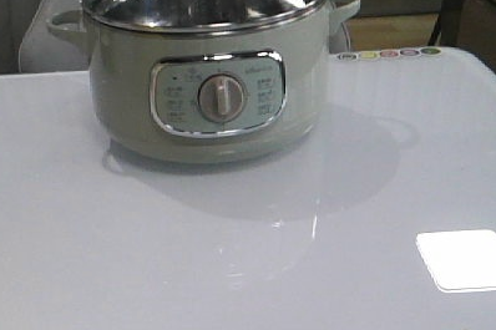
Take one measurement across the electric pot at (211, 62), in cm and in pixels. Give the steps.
Physical size ≈ 25.0 cm
Edges: (80, 3), (322, 101)
Size in pixels = √((322 - 80)² + (101 - 3)²) = 261 px
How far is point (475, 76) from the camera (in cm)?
76.3
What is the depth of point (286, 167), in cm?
60.2
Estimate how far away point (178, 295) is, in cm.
45.1
